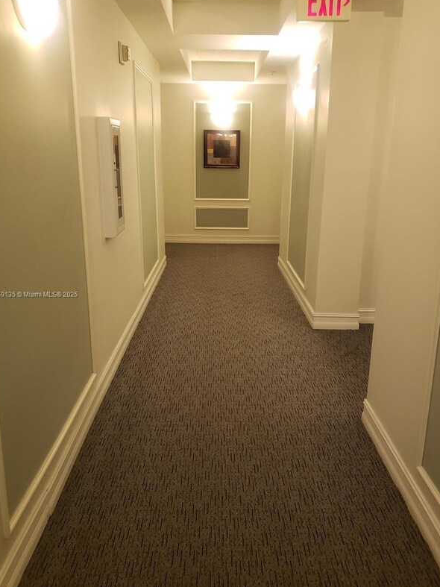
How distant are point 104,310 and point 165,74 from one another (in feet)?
15.1

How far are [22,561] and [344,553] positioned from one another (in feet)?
3.96

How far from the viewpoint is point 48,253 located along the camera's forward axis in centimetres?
205

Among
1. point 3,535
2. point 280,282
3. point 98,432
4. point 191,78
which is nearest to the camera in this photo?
point 3,535

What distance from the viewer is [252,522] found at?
200cm

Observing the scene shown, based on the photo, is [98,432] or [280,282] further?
[280,282]

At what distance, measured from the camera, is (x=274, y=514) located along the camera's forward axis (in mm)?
2048

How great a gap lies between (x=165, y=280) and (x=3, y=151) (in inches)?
161

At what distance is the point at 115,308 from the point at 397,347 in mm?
1947

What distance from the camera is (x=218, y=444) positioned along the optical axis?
2529 mm

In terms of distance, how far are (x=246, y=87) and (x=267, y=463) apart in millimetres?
6301

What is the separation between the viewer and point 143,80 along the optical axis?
455 cm

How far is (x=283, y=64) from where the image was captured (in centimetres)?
555

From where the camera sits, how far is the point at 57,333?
2.20 metres

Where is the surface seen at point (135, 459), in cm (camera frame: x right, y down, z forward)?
(-42, 83, 240)

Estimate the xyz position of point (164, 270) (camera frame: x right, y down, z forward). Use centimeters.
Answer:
(-71, -30, 614)

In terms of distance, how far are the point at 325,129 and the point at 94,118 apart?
190 centimetres

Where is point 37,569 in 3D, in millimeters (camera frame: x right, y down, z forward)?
(-672, 1017, 1761)

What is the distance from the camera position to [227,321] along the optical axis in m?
4.34

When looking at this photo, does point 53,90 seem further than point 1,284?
Yes

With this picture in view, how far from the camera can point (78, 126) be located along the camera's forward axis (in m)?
2.45

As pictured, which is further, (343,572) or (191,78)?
(191,78)

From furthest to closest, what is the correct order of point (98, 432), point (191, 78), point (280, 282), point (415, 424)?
1. point (191, 78)
2. point (280, 282)
3. point (98, 432)
4. point (415, 424)
